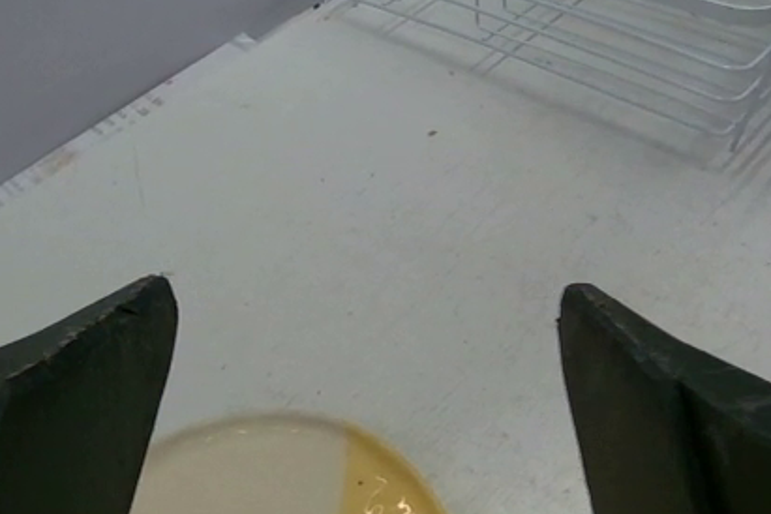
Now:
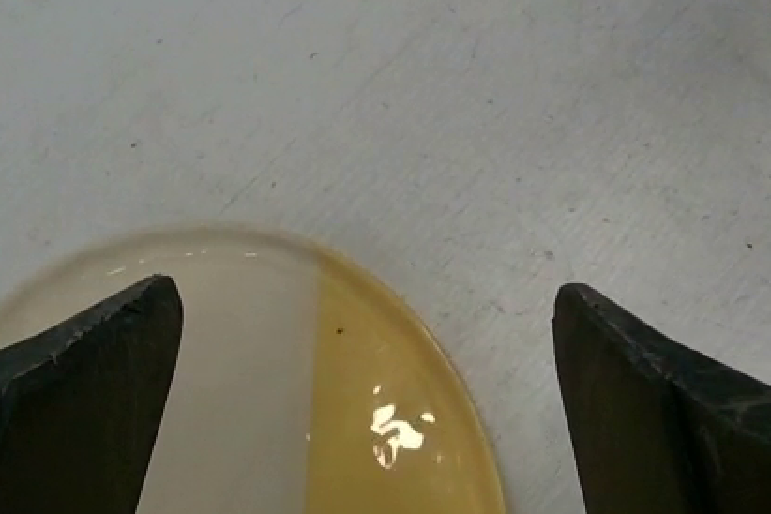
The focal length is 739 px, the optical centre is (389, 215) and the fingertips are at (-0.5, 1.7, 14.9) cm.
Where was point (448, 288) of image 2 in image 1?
[436, 458]
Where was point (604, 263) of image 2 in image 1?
[541, 442]
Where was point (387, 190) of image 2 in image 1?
[396, 396]
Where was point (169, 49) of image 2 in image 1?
[252, 309]
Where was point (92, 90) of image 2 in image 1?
[197, 333]
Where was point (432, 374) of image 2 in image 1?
[423, 509]
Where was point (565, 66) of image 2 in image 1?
[514, 320]
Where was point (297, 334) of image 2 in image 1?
[328, 486]
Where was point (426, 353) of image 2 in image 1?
[419, 495]
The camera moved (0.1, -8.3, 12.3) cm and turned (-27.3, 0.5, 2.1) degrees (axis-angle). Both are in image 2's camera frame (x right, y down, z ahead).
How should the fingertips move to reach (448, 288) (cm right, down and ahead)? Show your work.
Same point in image 1: (436, 458)
Lens distortion: small
Corrected for the turn = (436, 458) rotated by (27.3, -0.5, -2.1) degrees = (430, 95)
Disparity in y = 95 - 288 = -193 px
Pixels from centre = 95 - 215 = -120 px
Depth = (focal length * move down - pixels from centre * move ahead) / disparity = (739 * (-8.3) - (-120) * 12.3) / (-193) = (-6133.7 - (-1476)) / (-193) = -4657.7 / (-193) = 24.1 cm
Right of the camera = (x - centre x) * depth / focal length = (448 - 389) * 24.1 / 739 = 1.9 cm
Down from the camera = (y - centre y) * depth / focal length = (288 - 215) * 24.1 / 739 = 2.4 cm
From the fingertips = (right, down, depth) - fingertips = (1.9, 2.4, 24.1) - (-0.5, 1.7, 14.9) = (2.4, 0.7, 9.2) cm
Between the fingers? no
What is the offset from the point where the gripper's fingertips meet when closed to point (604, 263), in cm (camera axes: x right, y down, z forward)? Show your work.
Same point in image 1: (541, 442)
Lens distortion: small
Corrected for the turn = (541, 442) rotated by (27.3, -0.5, -2.1) degrees = (532, 76)
Disparity in y = 76 - 263 = -187 px
Pixels from centre = 76 - 215 = -139 px
Depth = (focal length * move down - pixels from centre * move ahead) / disparity = (739 * (-8.3) - (-139) * 12.3) / (-187) = (-6133.7 - (-1709.7)) / (-187) = -4424 / (-187) = 23.7 cm
Right of the camera = (x - centre x) * depth / focal length = (604 - 389) * 23.7 / 739 = 6.9 cm
Down from the camera = (y - centre y) * depth / focal length = (263 - 215) * 23.7 / 739 = 1.5 cm
From the fingertips = (right, down, depth) - fingertips = (6.9, 1.5, 23.7) - (-0.5, 1.7, 14.9) = (7.4, -0.2, 8.8) cm
Between the fingers? no
